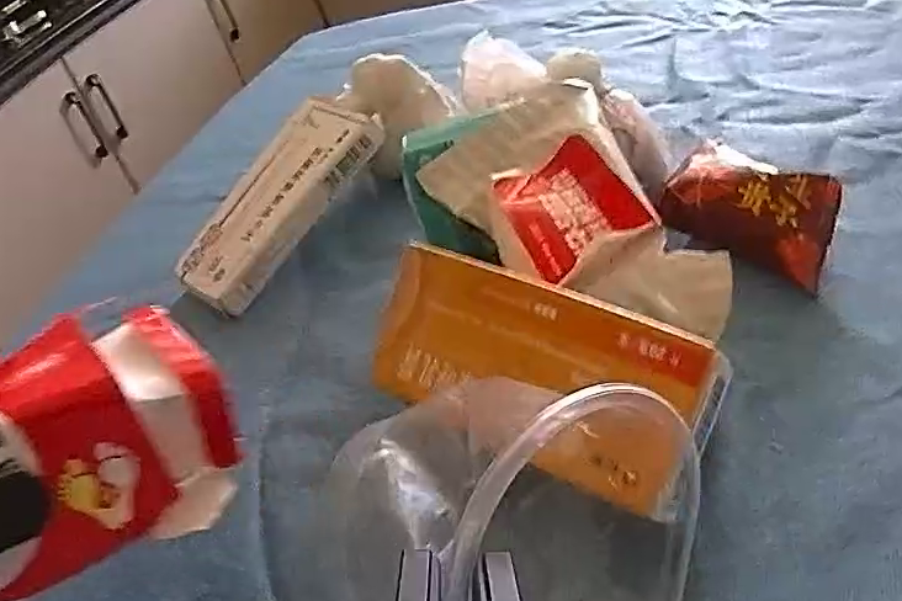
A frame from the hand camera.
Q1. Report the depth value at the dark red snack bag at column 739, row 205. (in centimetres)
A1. 24.2cm.

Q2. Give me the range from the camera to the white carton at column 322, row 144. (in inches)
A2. 13.3in.

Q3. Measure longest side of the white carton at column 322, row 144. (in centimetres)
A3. 11.2cm.

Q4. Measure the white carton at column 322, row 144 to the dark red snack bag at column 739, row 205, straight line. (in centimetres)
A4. 19.1cm.

